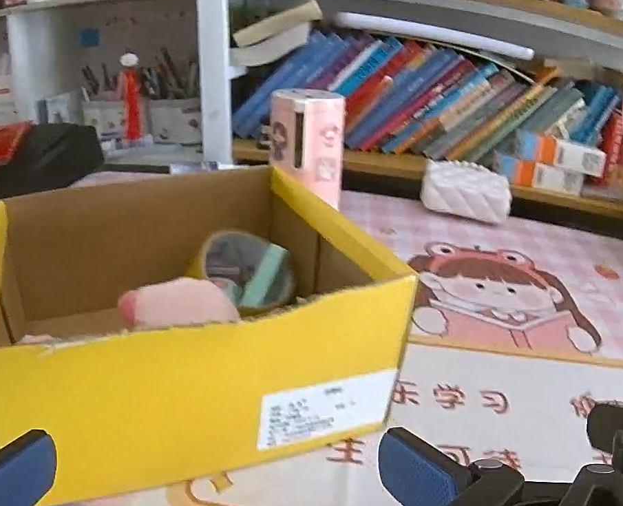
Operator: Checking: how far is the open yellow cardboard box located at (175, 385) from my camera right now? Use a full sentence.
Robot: From the viewpoint of this photo, the open yellow cardboard box located at (175, 385) is 9.2 in away.
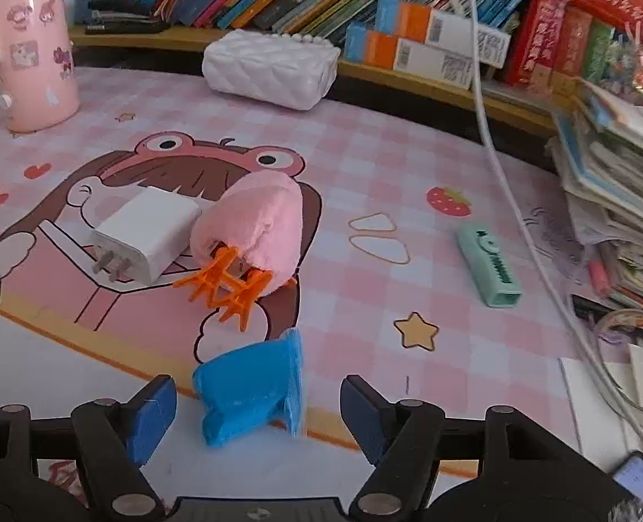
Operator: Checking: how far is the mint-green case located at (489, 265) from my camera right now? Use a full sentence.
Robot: From the viewpoint of this photo, the mint-green case located at (489, 265) is 9.6 in away.
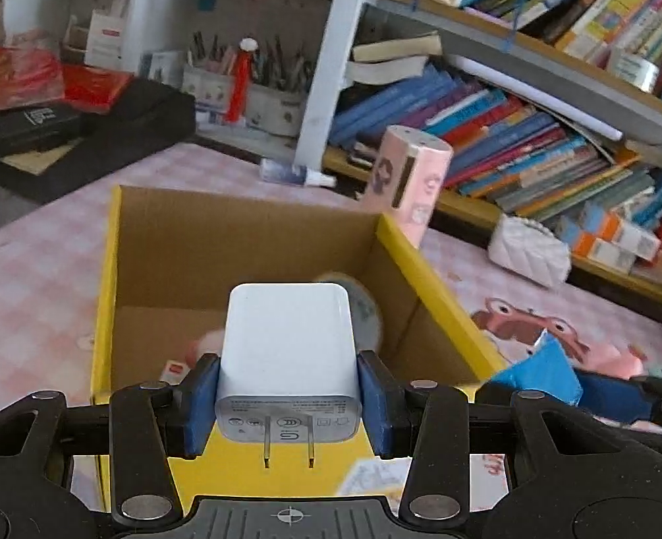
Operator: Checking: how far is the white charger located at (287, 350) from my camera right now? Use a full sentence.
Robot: From the viewpoint of this photo, the white charger located at (287, 350) is 5.5 in away.
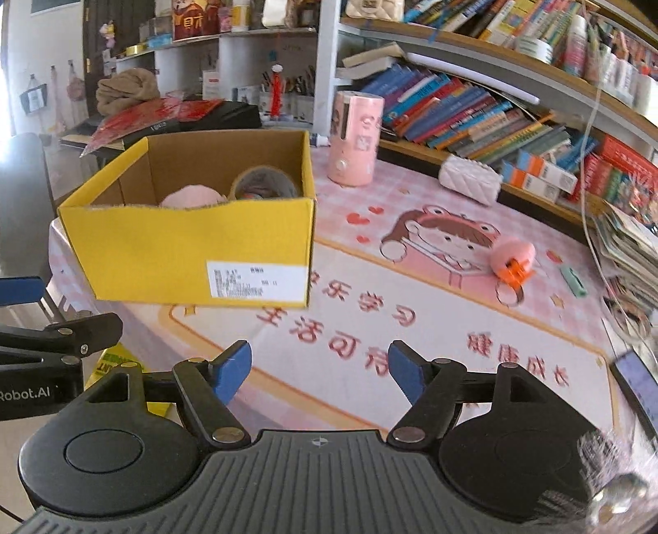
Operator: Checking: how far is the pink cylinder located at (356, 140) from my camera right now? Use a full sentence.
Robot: From the viewpoint of this photo, the pink cylinder located at (356, 140) is 18.2 in away.
